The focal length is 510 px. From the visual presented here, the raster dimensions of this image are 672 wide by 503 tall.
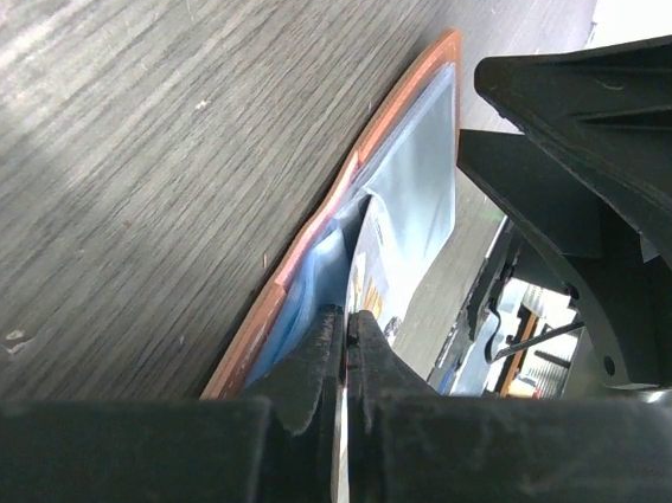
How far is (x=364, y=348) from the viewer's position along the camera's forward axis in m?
0.10

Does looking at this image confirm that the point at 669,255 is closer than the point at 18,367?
No

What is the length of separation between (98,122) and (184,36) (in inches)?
0.75

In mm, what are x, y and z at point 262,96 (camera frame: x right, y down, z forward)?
(-14, -30, 99)

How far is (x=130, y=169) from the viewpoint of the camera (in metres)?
0.08

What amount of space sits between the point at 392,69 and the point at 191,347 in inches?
3.72

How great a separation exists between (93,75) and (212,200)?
3.3 centimetres

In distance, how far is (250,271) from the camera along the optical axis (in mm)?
116

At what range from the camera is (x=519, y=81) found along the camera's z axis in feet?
0.54

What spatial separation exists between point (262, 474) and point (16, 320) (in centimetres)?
5.2

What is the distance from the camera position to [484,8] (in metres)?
0.20

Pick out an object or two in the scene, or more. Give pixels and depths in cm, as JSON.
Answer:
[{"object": "thin light credit card", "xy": [370, 265], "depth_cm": 16.2}, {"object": "card holder", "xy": [403, 178], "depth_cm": 16.3}]

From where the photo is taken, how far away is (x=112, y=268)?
0.08 meters

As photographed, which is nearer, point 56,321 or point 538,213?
point 56,321

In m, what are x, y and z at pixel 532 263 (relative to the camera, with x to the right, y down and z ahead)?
(0.179, 0.011, 0.461)

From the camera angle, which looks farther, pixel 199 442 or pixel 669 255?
pixel 669 255

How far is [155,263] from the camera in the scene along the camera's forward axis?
89mm

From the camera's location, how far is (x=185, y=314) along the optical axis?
3.96 inches
